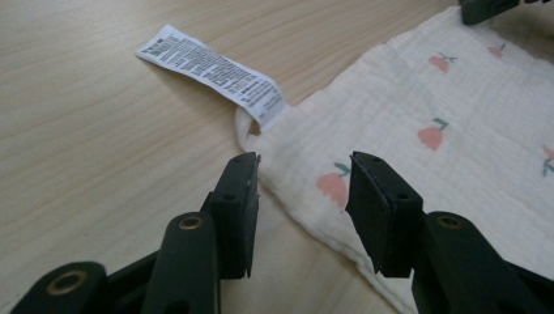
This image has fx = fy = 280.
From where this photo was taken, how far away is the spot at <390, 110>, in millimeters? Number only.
181
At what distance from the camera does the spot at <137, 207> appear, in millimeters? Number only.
118
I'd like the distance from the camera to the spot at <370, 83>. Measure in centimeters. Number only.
19
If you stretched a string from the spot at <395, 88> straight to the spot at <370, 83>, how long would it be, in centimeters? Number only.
2
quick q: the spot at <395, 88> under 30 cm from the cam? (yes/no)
Yes.
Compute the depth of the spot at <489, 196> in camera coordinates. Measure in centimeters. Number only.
16
